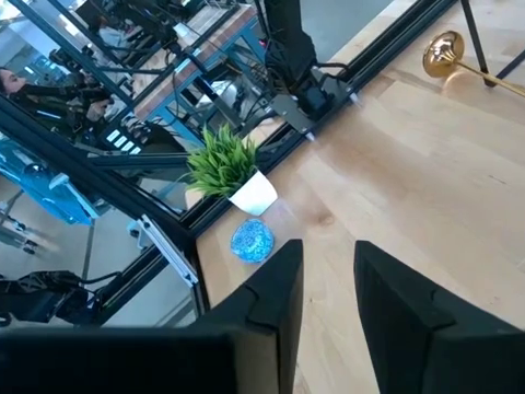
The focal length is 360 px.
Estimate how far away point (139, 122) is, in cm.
184.5
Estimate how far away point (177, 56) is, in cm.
178.4
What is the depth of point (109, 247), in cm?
306.5
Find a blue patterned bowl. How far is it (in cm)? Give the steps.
Position in the image: (253, 239)
Endpoints: (238, 256), (267, 227)
Size in pixels = √((267 - 238)² + (256 - 227)²) = 41 px
Actual size ≈ 6.0 cm
Depth = focal length · actual size / size in pixels = 360 · 6.0 / 41 = 52.7 cm
